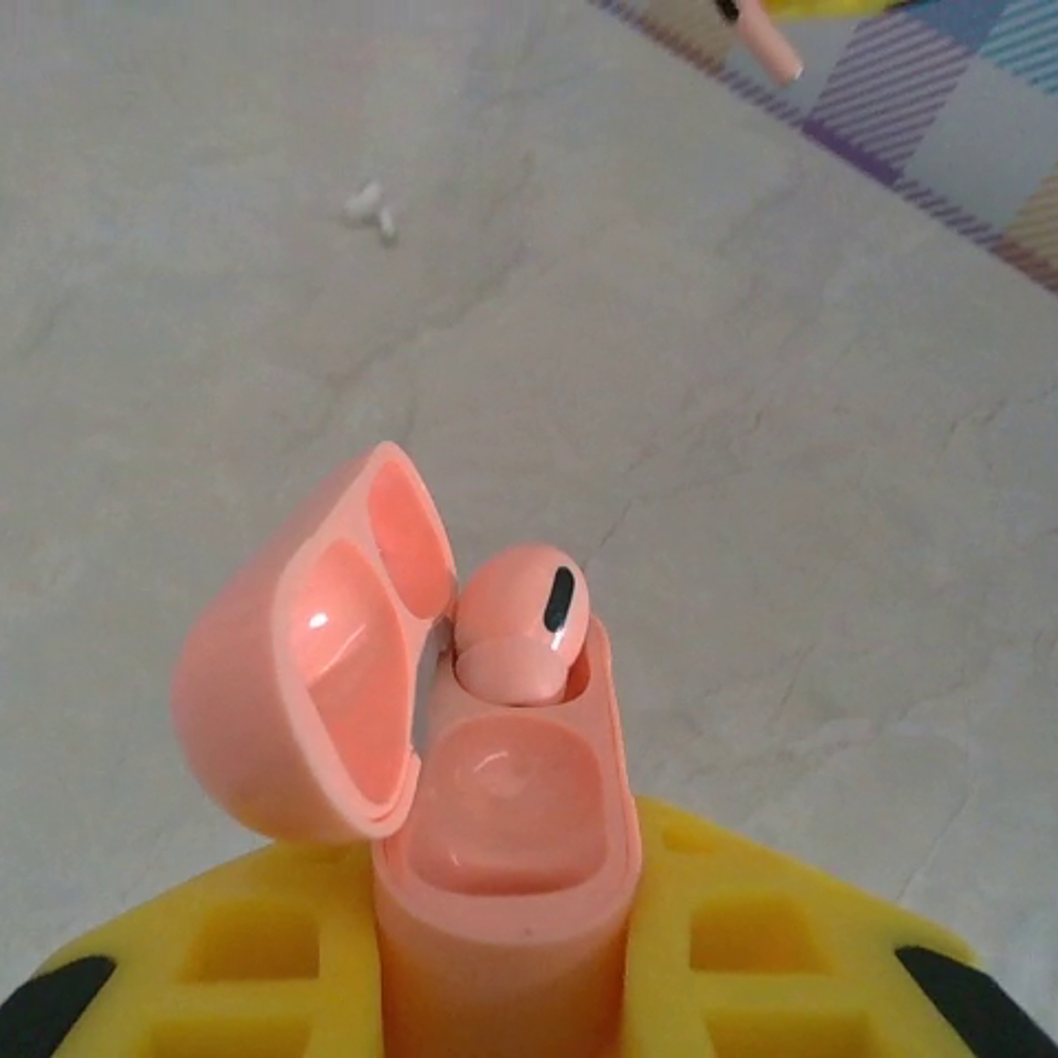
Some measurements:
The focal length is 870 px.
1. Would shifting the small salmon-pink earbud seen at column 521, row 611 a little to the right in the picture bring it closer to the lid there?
No.
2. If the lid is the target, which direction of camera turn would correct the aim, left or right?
Left.
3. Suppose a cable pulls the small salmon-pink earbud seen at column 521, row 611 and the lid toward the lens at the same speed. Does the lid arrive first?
Yes.
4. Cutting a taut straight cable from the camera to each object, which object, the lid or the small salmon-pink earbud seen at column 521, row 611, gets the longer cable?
The small salmon-pink earbud.
